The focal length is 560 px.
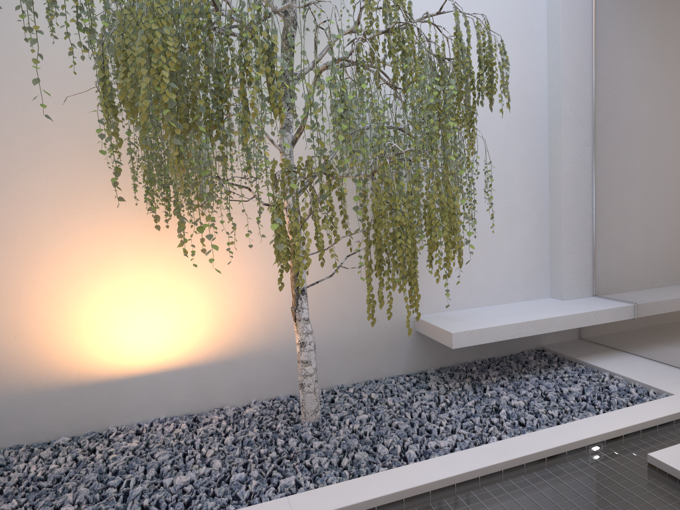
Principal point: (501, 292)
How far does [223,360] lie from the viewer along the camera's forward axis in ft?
11.4

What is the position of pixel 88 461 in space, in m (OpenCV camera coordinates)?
(-2.02, 0.84, 2.78)

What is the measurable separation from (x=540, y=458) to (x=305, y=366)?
1434 mm

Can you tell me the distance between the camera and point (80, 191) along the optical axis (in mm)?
3036

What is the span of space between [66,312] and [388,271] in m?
2.03

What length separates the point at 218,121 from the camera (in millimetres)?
2036

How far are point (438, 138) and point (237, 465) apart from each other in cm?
184

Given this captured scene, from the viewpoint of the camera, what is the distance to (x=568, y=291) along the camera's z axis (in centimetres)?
440

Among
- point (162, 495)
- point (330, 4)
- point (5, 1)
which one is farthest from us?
point (330, 4)

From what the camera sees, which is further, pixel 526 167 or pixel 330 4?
pixel 526 167

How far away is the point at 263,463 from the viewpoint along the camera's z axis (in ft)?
8.82

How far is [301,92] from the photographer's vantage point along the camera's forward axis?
3495 mm

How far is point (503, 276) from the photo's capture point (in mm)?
4326

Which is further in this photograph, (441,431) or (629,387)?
(629,387)

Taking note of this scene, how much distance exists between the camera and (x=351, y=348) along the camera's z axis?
384 cm

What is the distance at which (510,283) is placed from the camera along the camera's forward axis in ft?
14.3

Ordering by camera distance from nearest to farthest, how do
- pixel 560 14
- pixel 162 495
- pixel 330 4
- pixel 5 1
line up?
pixel 162 495 < pixel 5 1 < pixel 330 4 < pixel 560 14

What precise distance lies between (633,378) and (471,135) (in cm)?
186

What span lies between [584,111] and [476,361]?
2065 mm

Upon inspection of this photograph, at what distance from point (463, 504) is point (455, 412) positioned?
0.97 meters

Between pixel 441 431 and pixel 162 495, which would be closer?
pixel 162 495

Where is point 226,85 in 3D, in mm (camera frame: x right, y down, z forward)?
(-1004, -754, 2037)

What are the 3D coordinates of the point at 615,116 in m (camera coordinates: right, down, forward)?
(0.84, -1.29, 4.08)
